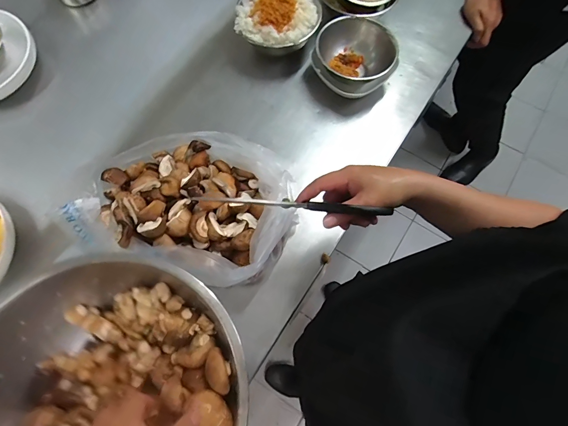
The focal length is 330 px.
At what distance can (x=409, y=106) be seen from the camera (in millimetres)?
688

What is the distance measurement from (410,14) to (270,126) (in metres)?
0.473

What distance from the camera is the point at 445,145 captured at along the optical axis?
166.1cm

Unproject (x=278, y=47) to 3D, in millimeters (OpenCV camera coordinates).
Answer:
(-11, -323, 640)

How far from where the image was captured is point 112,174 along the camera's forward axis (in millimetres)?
550

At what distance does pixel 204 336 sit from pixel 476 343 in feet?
0.995

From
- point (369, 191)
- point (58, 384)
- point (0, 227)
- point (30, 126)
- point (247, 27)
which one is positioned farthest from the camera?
point (30, 126)

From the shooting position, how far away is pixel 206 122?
65.2cm

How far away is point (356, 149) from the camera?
0.661 metres

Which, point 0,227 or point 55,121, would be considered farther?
point 55,121

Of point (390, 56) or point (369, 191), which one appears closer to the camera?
point (369, 191)

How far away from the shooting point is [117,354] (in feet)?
1.500

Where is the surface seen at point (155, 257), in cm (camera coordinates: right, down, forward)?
(-18.3, 6.4, 47.1)

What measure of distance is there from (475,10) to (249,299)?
82.6 cm

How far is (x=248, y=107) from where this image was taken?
66.8 centimetres

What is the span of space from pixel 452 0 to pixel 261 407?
1.460m

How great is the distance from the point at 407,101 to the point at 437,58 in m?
0.149

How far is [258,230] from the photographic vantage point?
19.24 inches

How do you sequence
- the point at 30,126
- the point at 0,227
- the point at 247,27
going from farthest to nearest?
the point at 30,126 > the point at 247,27 > the point at 0,227

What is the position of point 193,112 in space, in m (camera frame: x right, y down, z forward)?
(-0.185, -0.206, 0.676)

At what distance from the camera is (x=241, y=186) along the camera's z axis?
1.922 ft

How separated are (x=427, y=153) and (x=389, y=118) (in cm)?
108.0

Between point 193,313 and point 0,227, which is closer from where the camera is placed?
point 193,313
